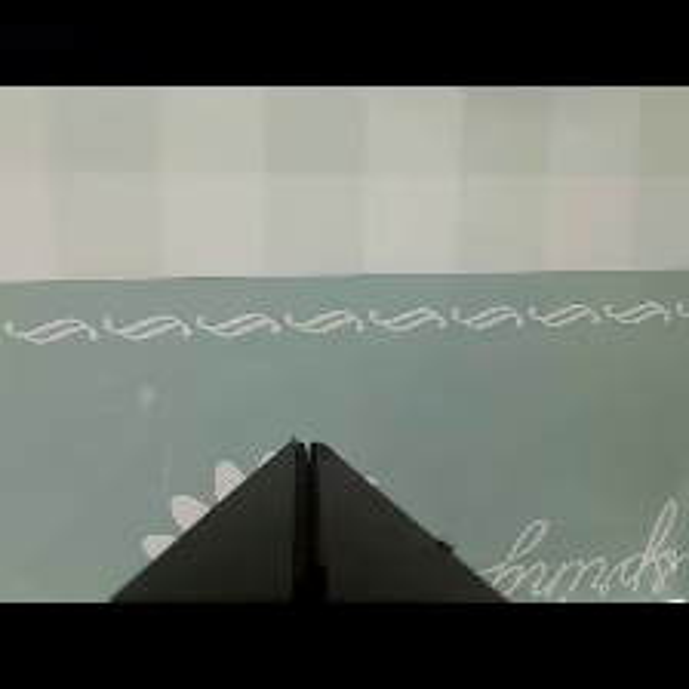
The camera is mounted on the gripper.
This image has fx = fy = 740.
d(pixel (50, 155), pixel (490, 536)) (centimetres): 23.6
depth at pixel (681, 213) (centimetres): 31.7
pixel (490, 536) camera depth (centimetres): 32.5
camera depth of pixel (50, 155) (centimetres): 26.4
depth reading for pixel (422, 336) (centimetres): 30.3
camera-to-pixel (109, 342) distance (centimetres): 27.8
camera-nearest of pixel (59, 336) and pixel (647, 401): pixel (59, 336)
